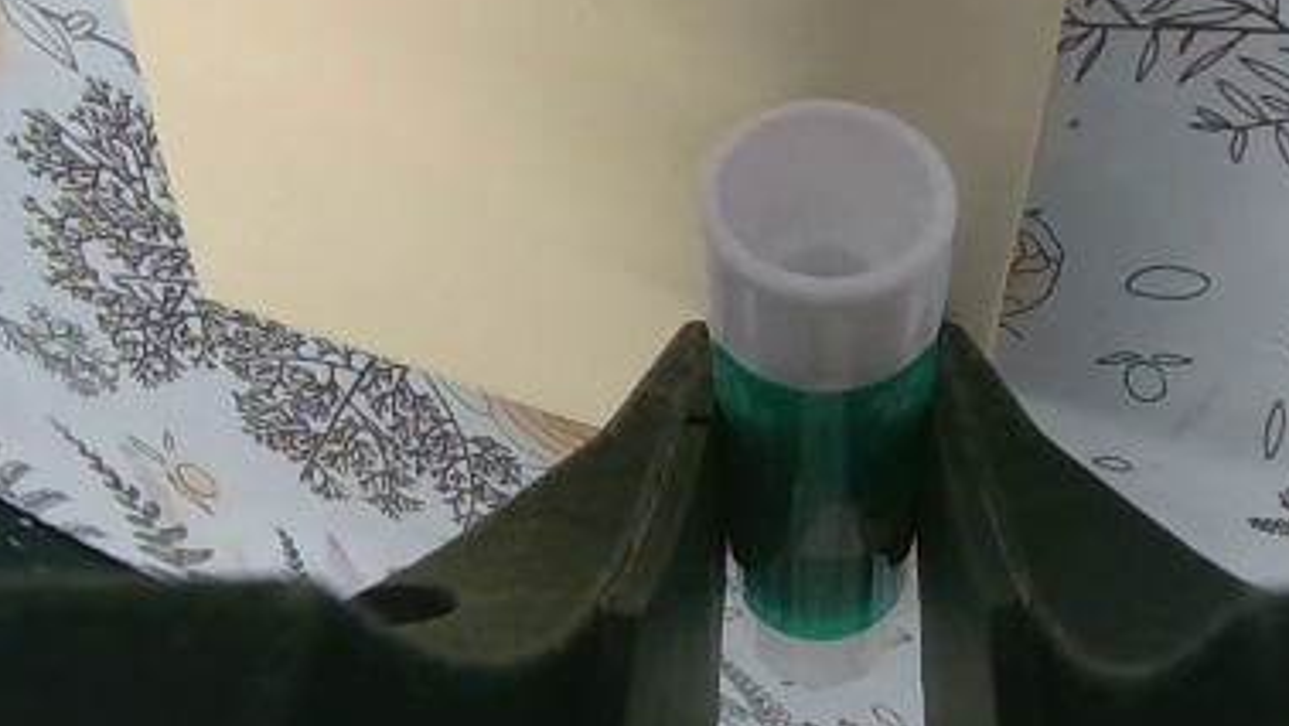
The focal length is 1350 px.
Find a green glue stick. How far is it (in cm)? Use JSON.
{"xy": [830, 199], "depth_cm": 10.3}
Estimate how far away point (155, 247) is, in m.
0.19
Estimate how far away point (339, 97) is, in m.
0.16
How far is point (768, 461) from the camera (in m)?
0.11
